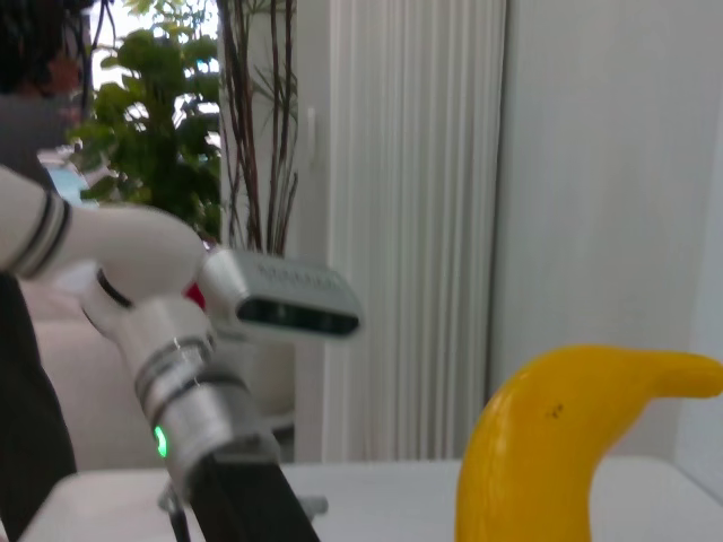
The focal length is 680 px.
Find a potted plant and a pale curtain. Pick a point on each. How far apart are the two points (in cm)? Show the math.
Potted plant: pixel (171, 102), depth ≈ 281.2 cm
Pale curtain: pixel (418, 169), depth ≈ 152.2 cm
Gap in the image plane ≈ 103.0 cm
Depth gap = 281.2 − 152.2 = 129.0 cm
Distance = √(gap in the image plane² + depth gap²) = √(103.0² + 129.0²) = 165.1 cm
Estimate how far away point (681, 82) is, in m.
0.907
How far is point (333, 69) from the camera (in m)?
1.441
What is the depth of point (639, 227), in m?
0.992
